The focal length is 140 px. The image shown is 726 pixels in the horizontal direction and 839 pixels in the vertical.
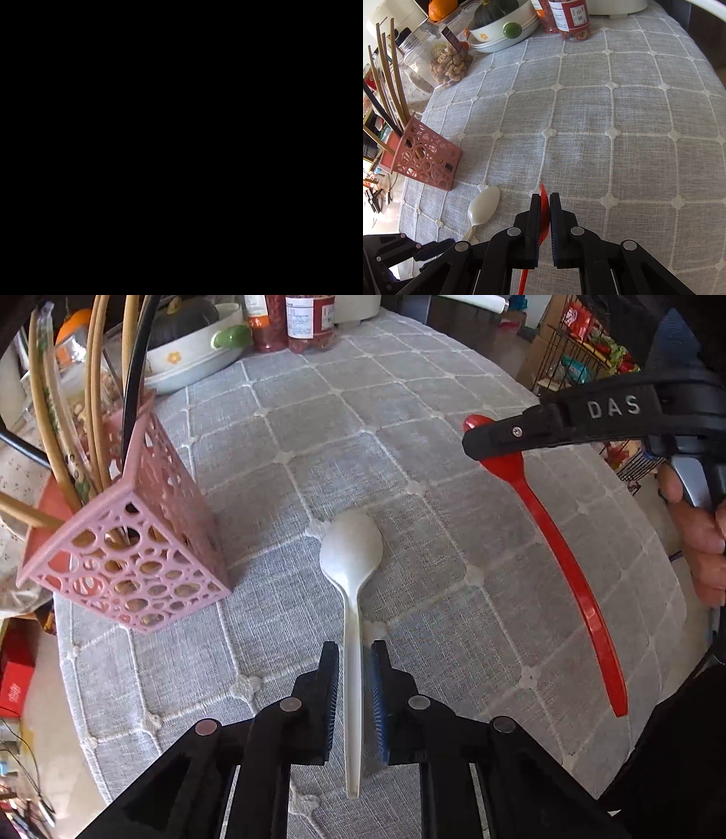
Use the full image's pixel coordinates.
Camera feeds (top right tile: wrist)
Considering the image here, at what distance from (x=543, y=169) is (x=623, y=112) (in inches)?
4.41

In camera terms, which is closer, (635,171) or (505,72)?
(635,171)

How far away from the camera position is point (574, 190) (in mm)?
161

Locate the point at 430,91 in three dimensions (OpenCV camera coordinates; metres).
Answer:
(-0.459, -0.247, 0.525)

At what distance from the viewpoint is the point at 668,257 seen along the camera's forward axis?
102 mm

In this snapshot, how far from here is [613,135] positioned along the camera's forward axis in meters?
0.17

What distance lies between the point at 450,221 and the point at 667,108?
0.32 meters

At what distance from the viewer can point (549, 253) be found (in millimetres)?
144

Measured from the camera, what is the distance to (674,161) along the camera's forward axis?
0.13 metres

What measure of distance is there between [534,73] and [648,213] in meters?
0.24

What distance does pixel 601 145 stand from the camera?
0.17m

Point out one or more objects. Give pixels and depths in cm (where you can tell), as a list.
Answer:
- red plastic spoon [543,211]
- green knob [513,31]: 21.6 cm

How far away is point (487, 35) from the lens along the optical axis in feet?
0.83

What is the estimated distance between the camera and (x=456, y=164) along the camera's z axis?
0.738 ft

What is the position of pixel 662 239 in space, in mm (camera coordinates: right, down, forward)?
(111, 82, 112)

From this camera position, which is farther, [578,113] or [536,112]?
[536,112]

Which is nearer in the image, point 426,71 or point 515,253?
point 515,253

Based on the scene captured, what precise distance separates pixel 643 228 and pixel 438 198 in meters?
0.27
